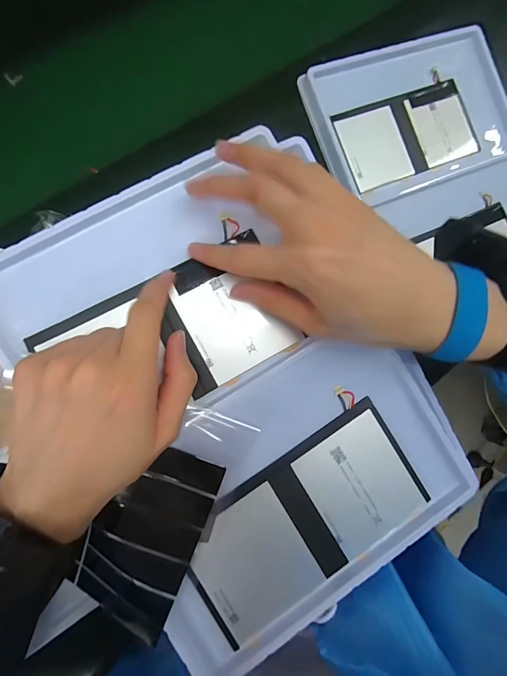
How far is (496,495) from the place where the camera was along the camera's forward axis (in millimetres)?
291

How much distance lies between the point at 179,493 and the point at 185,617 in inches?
3.44

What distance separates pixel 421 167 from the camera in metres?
0.39

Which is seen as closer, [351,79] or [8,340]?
[8,340]

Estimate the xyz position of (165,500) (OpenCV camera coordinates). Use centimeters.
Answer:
(-5.9, 10.9, 22.0)

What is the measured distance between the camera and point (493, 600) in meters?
0.19

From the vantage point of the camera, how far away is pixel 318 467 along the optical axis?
241 millimetres

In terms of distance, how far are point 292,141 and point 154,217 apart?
0.12 m

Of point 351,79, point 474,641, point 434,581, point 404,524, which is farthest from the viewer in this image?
point 351,79

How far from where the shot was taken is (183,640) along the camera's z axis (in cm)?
21.8

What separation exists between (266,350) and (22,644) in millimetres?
199

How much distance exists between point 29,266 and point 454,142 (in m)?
0.47

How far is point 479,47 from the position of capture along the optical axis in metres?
0.41

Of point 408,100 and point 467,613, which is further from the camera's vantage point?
point 408,100

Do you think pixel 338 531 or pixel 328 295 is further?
pixel 338 531

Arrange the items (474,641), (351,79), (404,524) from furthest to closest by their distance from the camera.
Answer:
(351,79) > (404,524) > (474,641)

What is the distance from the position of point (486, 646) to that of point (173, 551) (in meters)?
0.18

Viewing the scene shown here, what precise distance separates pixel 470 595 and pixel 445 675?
0.161 feet

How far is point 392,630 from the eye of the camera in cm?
19.5

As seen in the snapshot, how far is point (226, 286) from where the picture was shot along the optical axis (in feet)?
0.79

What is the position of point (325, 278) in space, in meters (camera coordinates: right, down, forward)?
(0.040, -0.033, 0.180)

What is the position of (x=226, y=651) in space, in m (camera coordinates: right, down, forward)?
(-0.018, 0.218, 0.228)

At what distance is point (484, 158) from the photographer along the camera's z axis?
401mm
